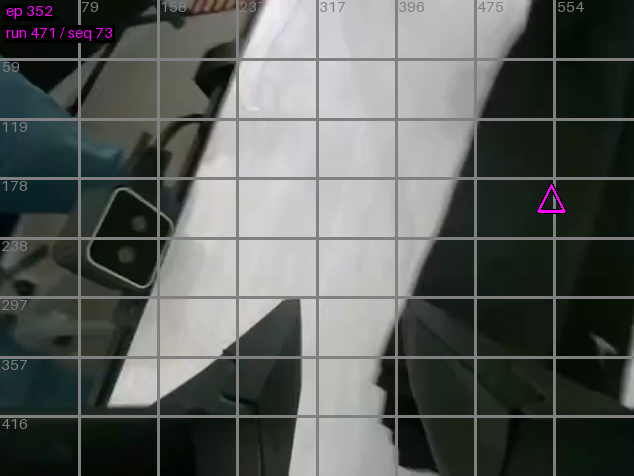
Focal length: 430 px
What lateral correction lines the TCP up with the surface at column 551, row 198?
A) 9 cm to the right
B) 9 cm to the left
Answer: A)
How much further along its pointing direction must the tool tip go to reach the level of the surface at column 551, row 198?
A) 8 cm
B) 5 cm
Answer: A)
